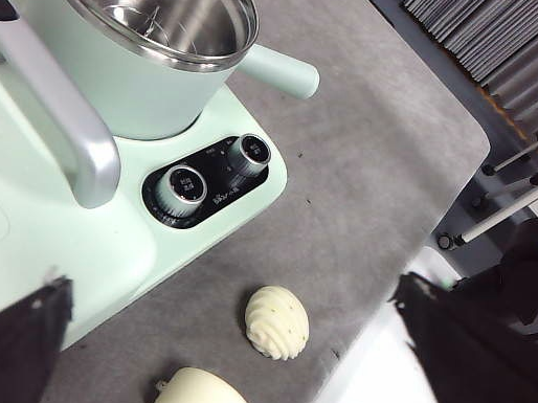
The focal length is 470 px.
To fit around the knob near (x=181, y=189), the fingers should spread 0.03m.
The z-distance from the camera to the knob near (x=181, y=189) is 0.33m.
